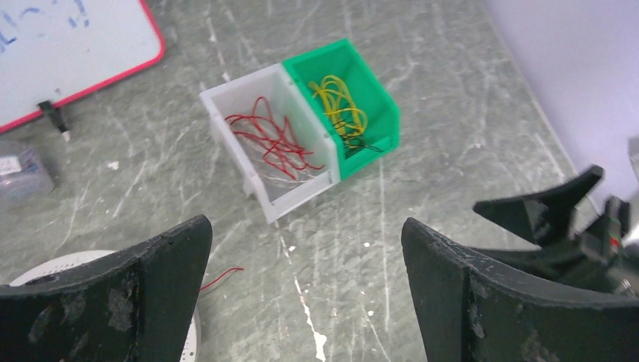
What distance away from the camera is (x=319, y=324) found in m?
0.43

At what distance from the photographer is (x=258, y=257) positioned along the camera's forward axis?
43.7 cm

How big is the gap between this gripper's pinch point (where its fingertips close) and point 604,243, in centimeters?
22.2

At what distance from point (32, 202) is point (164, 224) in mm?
152

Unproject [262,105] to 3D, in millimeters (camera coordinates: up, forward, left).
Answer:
(115, 485, 84)

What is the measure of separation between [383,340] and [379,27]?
1.811ft

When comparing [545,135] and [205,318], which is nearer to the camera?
[205,318]

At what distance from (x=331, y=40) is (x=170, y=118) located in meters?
0.31

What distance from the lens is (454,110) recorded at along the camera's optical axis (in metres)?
0.61

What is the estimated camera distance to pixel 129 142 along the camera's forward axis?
43.9 centimetres

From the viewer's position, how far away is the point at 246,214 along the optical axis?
45.0cm

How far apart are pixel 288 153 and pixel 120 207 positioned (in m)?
0.23

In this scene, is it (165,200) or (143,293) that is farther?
(165,200)

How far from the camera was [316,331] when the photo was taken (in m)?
0.43

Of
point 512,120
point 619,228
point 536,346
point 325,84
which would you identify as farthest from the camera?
point 512,120

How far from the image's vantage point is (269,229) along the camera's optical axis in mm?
452

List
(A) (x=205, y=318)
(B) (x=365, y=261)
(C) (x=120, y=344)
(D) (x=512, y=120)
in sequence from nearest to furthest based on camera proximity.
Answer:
(C) (x=120, y=344)
(A) (x=205, y=318)
(B) (x=365, y=261)
(D) (x=512, y=120)

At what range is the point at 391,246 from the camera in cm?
49.3

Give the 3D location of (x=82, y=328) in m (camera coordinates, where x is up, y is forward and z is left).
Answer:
(-0.031, 0.068, 0.050)

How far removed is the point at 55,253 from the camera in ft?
1.24

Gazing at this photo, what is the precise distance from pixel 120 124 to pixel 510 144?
66.9 centimetres

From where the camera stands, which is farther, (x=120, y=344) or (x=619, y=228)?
(x=619, y=228)

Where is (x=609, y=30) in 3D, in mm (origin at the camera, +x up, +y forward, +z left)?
(277, 586, -530)

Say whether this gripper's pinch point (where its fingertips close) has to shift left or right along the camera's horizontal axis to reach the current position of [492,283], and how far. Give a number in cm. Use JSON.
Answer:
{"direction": "right", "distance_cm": 4.6}

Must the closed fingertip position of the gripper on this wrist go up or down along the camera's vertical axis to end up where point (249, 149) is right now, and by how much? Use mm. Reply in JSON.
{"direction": "up", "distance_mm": 65}

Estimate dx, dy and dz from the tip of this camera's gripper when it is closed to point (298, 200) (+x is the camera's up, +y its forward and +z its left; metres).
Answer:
(-0.006, 0.290, 0.021)

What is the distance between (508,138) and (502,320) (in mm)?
662
